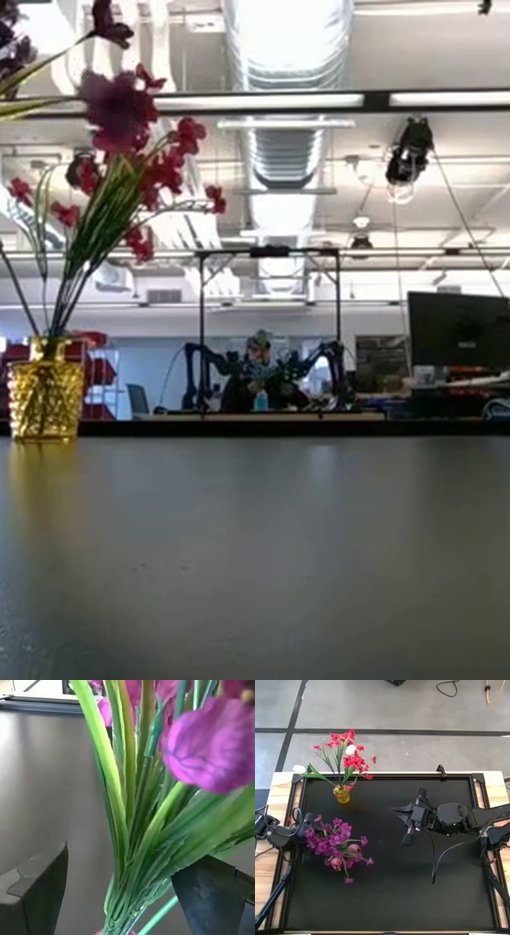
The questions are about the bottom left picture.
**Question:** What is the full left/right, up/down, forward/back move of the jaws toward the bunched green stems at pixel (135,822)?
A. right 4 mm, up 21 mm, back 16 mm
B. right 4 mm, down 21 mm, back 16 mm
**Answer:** A. right 4 mm, up 21 mm, back 16 mm

